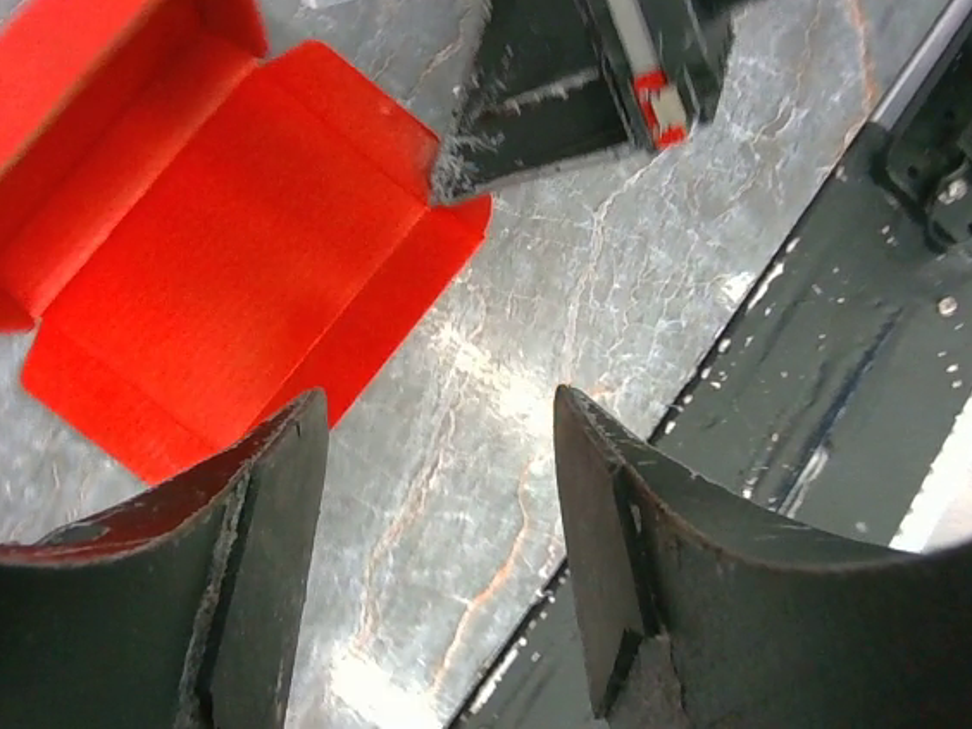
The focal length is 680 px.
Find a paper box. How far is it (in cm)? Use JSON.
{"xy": [195, 283], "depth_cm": 23.8}
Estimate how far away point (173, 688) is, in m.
0.067
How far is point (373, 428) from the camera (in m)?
0.252
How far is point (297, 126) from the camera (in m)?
0.251
